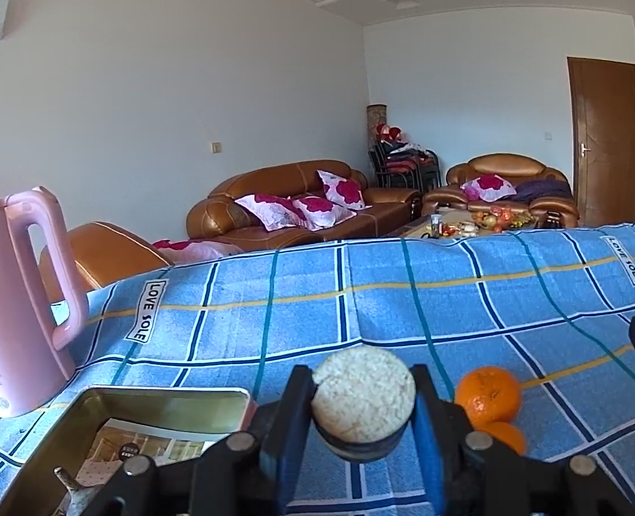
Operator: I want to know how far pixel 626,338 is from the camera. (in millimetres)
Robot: ~227 millimetres
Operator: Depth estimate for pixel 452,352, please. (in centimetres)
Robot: ~28 centimetres
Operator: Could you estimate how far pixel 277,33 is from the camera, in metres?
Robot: ~3.00 metres
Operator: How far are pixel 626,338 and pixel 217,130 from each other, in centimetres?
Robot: ~289 centimetres
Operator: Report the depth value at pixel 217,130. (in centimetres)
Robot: ~265 centimetres
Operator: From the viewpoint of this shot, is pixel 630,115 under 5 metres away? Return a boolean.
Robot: true
